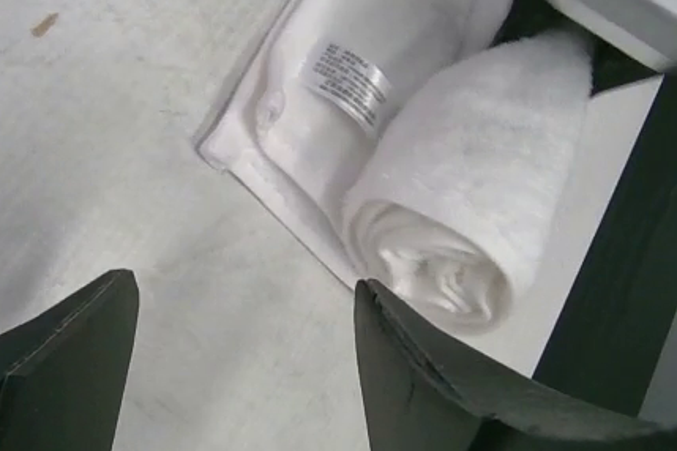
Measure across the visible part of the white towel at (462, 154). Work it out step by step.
Physical span ≈ 7.3 cm
Edge pixels: (400, 117), (554, 210)
Span in the image = √((554 − 400)² + (210 − 117)²) = 180 px
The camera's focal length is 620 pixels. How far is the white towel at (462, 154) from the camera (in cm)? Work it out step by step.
Distance from the camera = focal length × physical span / span in the image = 620 × 7.3 / 180 = 25.1 cm
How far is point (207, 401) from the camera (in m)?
0.27
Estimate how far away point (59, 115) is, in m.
0.23
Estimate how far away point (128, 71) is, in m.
0.24
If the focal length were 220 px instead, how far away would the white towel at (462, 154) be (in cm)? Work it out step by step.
Distance from the camera = focal length × physical span / span in the image = 220 × 7.3 / 180 = 8.9 cm
